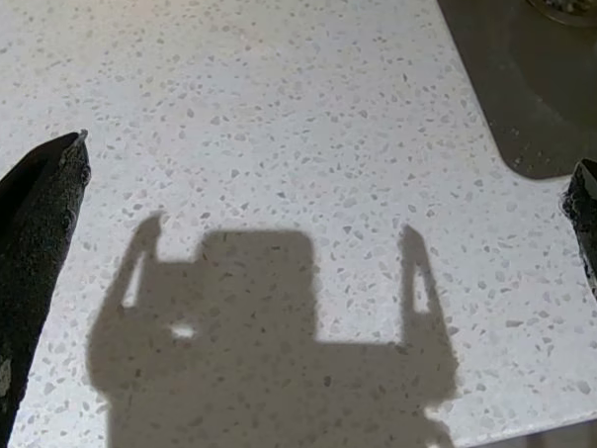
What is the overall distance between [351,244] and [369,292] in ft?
0.073

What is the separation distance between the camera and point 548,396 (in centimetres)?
26.2

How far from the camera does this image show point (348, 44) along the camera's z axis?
0.326m

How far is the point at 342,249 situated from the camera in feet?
0.930

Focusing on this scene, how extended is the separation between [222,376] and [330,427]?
0.047 meters

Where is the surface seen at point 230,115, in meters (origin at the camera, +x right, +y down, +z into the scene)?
(-0.033, -0.053, 0.309)

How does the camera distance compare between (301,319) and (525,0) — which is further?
(525,0)

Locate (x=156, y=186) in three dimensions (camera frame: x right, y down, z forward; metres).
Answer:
(-0.066, -0.017, 0.293)

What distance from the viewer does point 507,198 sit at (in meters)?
0.298

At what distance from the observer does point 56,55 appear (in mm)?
322

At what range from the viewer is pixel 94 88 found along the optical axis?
0.315 m

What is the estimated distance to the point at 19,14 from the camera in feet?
1.090

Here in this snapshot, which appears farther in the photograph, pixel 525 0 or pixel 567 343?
pixel 525 0

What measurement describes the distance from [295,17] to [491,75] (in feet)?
0.978

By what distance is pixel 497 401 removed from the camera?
26.1cm

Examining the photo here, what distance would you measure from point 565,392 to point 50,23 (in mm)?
302

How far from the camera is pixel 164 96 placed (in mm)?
314

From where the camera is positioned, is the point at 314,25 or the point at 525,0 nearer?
the point at 314,25

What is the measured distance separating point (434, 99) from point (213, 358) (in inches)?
6.39

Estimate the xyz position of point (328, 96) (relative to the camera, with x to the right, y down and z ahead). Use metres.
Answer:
(0.015, -0.063, 0.316)

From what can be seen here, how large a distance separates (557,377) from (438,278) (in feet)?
0.198
